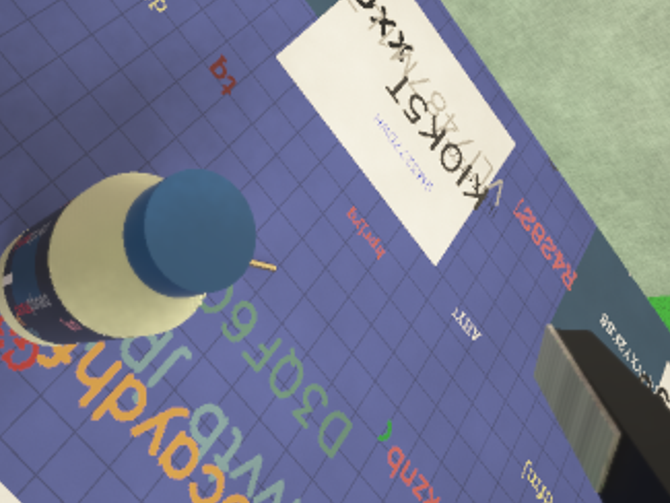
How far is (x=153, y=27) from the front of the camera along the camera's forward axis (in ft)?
0.955

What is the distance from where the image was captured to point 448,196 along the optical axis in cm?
39.6

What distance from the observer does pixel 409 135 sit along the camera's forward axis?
38.4 centimetres

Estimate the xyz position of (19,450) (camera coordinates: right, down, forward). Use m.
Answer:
(-0.111, 0.070, 0.234)

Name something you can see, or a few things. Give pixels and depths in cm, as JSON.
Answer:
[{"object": "bottle", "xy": [126, 258], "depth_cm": 16.2}]

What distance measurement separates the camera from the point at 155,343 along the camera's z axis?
0.272 m

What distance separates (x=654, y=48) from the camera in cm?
74.9

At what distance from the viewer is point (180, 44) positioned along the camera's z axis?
29.9 cm

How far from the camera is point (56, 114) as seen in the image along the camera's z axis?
0.258 metres

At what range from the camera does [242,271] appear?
165mm
